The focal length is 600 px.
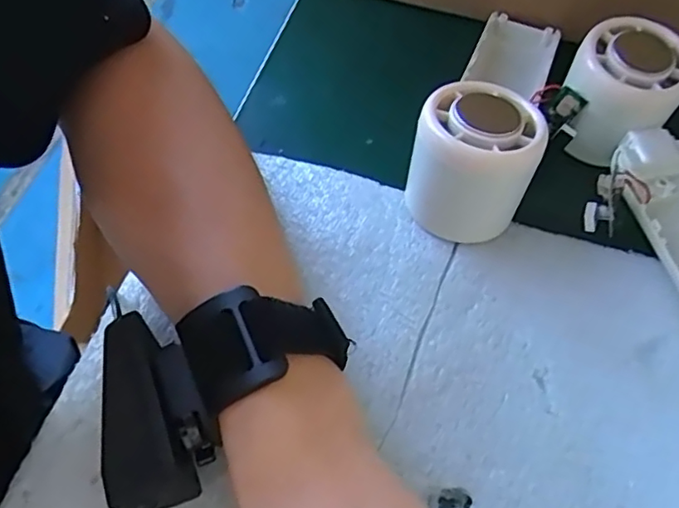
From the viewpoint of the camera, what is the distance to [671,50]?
0.988 ft

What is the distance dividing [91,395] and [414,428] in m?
0.135

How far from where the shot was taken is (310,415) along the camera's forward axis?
188mm

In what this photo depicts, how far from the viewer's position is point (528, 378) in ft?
0.842

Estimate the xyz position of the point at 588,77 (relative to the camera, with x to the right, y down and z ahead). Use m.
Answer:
(0.122, -0.086, 0.295)

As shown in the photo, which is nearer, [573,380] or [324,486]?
[324,486]

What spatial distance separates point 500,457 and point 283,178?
6.68 inches

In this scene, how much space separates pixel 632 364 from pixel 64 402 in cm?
24.5

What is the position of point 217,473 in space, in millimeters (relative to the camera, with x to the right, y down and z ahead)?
(-46, 83, 225)

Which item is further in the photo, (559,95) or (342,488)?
(559,95)

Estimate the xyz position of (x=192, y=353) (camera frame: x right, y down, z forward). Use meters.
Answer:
(-0.051, 0.035, 0.209)

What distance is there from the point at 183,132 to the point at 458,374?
15.4cm

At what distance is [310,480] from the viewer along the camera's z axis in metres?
0.174

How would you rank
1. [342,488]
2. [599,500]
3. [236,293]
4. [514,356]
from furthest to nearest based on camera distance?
[514,356] → [599,500] → [236,293] → [342,488]

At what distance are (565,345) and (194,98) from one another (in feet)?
0.649

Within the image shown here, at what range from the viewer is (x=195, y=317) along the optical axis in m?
0.207

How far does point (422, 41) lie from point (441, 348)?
0.720ft

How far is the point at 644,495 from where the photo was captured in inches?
9.19

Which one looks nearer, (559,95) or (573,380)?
(573,380)

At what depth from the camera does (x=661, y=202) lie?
11.44 inches

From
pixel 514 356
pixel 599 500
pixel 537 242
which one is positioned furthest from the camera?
pixel 537 242

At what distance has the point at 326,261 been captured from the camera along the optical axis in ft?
0.936

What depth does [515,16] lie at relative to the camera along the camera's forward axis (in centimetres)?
37.8
